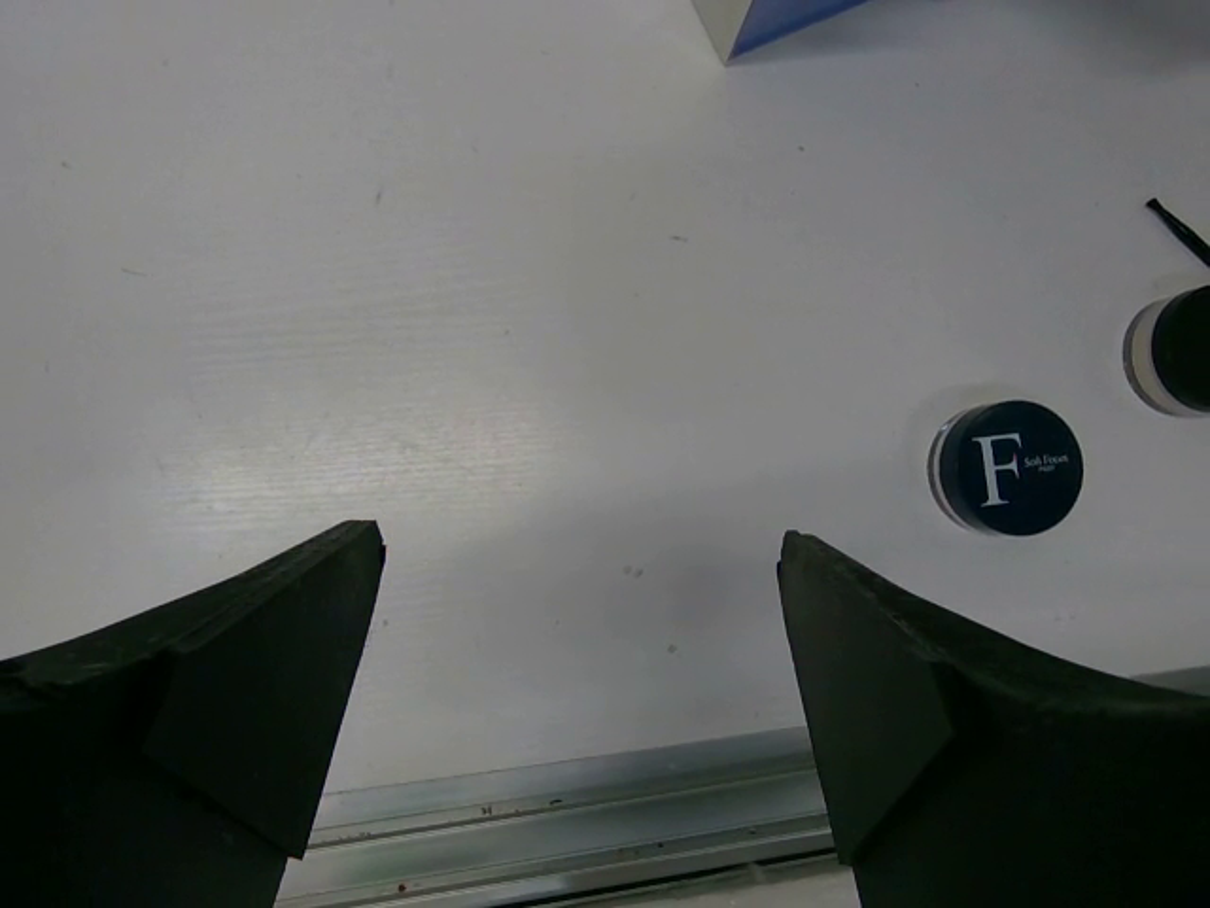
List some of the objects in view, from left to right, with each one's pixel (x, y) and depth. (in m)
small round jar: [1016, 468], 0.340 m
small round jar: [1167, 349], 0.351 m
thin black stick: [1186, 235], 0.378 m

